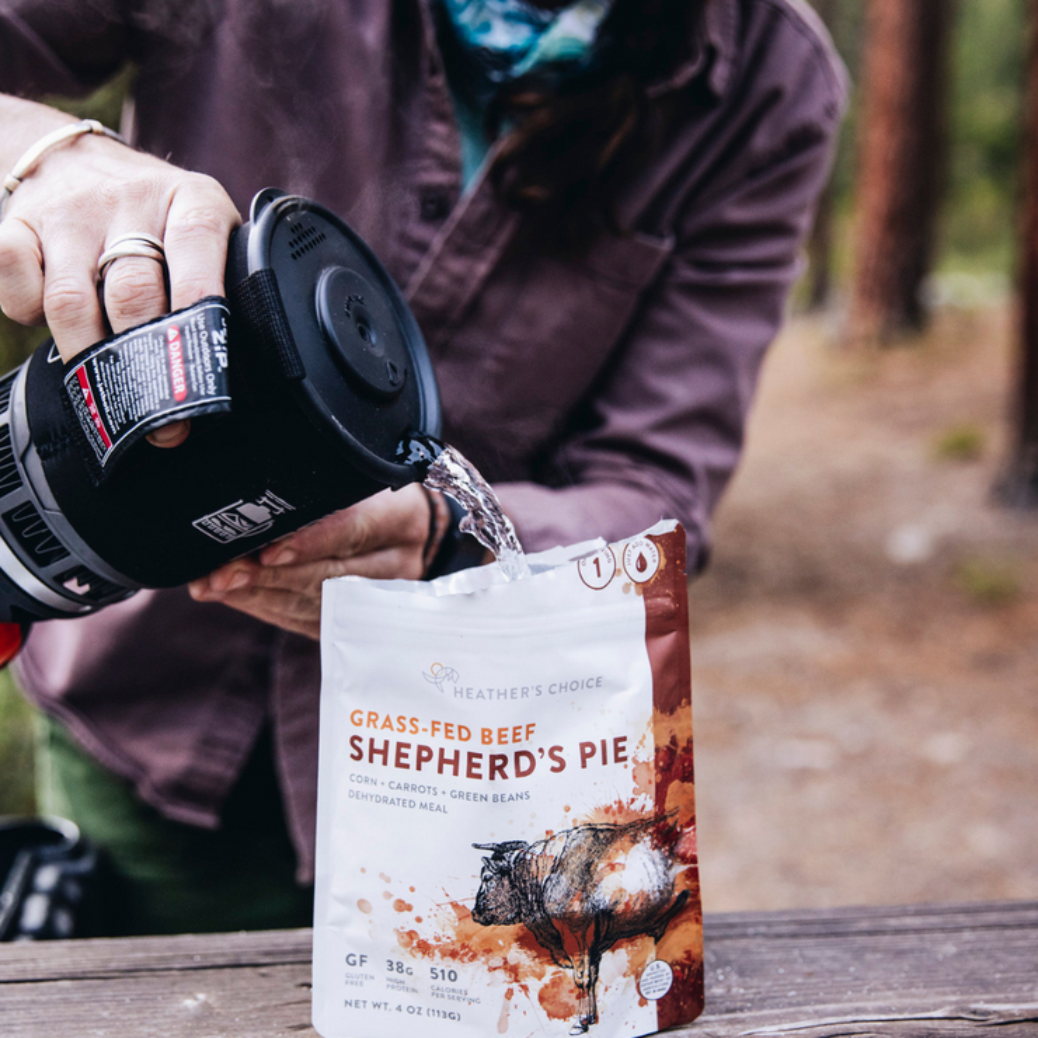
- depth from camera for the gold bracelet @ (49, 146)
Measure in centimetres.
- 57cm
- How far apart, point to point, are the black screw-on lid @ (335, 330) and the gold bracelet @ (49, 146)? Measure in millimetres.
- 129mm
